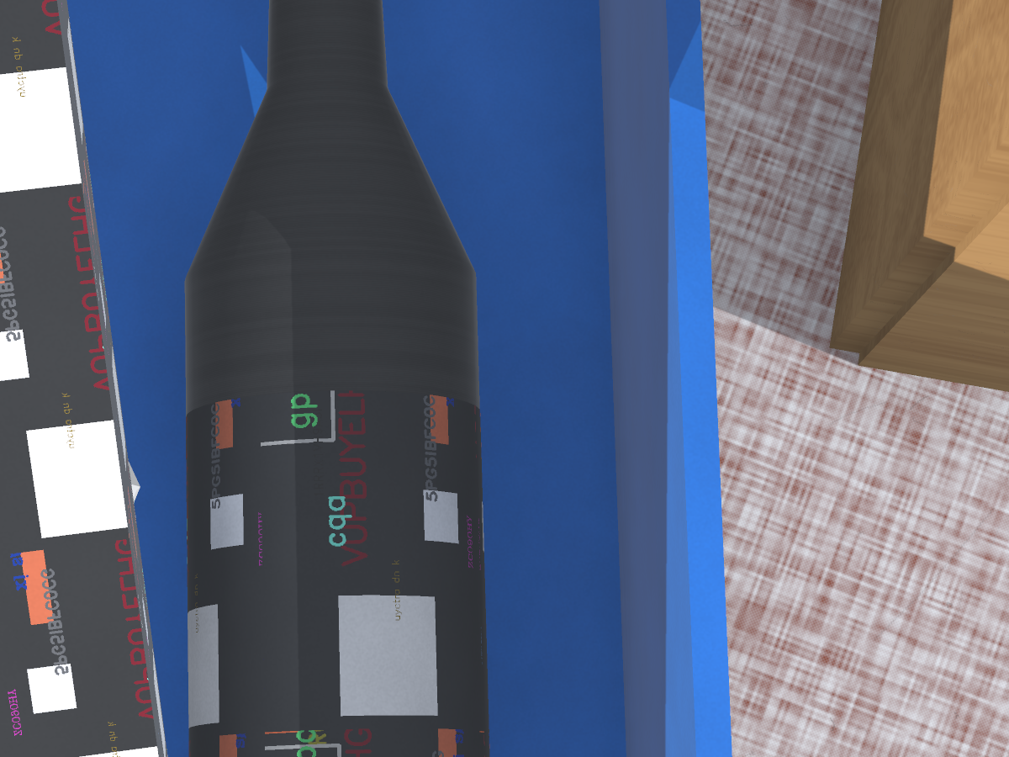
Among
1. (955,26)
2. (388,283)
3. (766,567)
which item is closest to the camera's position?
(955,26)

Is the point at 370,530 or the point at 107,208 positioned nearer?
the point at 370,530

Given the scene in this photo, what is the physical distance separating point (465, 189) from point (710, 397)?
19.4 cm

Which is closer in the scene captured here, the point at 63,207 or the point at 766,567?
the point at 63,207

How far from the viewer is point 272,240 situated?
718mm

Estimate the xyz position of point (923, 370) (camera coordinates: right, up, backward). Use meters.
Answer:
(0.115, 0.002, -0.788)

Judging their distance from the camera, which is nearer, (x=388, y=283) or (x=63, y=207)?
(x=63, y=207)

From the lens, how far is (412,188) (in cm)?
73.6

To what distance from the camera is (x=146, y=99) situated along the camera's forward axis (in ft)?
2.615

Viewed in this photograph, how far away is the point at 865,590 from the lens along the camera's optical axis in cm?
78.5

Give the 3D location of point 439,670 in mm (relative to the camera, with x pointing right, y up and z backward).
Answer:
(-16, -72, -707)

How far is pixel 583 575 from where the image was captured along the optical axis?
0.779 meters

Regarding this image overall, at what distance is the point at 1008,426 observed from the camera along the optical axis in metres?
0.795

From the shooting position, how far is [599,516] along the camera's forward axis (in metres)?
0.782

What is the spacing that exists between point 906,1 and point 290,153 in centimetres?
16.9

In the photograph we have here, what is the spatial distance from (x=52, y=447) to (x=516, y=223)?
0.899 ft

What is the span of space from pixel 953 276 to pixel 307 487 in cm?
16.4

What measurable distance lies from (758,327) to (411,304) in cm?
12.2

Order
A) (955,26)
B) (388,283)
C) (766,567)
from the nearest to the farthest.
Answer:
(955,26), (388,283), (766,567)

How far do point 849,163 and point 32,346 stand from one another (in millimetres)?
332

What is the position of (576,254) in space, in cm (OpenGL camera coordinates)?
(2.0, 3.4, -79.5)

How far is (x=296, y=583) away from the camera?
2.299 feet

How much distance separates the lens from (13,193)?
52.7 cm
